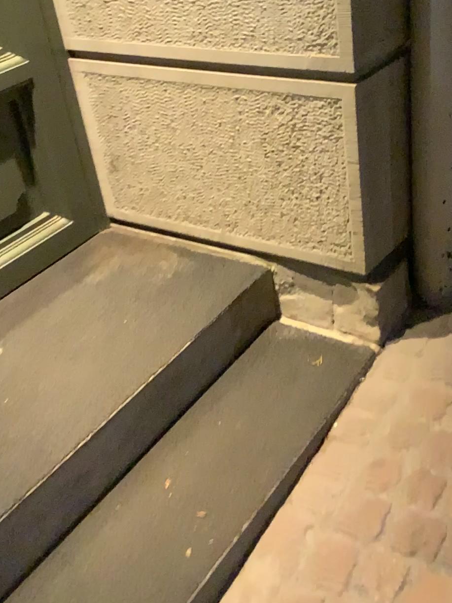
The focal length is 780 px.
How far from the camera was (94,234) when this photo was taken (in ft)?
7.14

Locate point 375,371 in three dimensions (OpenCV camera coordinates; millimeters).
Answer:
(350, 162, 1819)

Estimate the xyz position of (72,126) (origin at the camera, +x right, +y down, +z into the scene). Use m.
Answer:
(-0.40, -0.45, 2.01)

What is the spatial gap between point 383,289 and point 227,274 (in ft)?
1.27

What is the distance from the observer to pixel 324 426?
1.70m

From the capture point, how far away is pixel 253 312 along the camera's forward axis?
1933 mm

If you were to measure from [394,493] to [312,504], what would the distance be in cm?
16

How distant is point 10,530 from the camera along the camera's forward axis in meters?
1.42

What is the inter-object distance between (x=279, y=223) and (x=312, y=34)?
1.58 ft

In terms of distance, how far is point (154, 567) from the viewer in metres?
1.44

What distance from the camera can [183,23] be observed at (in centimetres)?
170

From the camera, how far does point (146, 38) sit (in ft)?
5.86

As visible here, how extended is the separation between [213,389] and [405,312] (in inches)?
20.1

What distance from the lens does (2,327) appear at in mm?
1873

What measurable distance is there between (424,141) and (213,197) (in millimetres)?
538

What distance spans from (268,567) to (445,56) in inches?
42.3

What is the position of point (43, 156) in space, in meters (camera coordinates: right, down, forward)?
(-0.47, -0.37, 2.00)

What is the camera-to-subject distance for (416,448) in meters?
1.62
